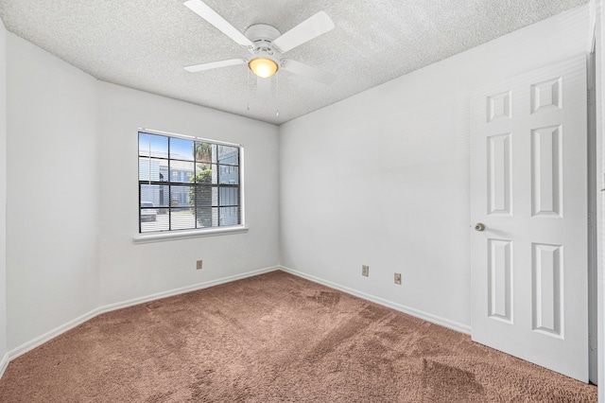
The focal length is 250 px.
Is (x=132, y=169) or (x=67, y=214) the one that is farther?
(x=132, y=169)

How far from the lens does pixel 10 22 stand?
1815 mm

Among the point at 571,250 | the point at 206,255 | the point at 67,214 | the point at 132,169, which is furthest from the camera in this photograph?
the point at 206,255

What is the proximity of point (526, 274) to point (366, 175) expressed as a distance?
169cm

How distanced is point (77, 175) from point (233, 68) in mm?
1858

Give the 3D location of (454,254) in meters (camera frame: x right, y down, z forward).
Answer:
(1.39, 0.49, 2.29)

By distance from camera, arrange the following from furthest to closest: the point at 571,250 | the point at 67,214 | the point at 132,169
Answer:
the point at 132,169 → the point at 67,214 → the point at 571,250

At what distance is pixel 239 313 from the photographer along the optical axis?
105 inches

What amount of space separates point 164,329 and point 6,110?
2173 mm

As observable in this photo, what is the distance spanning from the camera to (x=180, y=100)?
3246mm

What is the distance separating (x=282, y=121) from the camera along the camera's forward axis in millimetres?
4148

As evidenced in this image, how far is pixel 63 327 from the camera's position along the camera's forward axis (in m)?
2.30

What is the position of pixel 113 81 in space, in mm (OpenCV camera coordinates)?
(-2055, -1303, 2730)

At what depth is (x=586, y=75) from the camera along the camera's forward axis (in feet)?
5.34

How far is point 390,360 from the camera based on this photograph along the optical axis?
186cm

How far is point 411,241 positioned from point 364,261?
0.65 m

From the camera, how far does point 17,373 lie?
1.75 m

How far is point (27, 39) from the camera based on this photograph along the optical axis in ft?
6.61

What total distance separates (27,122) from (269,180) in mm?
2782

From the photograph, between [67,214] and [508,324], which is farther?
[67,214]

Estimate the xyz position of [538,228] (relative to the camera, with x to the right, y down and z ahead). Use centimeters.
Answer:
(169, 19, 180)

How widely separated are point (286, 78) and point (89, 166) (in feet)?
7.41

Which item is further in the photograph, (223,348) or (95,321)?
(95,321)
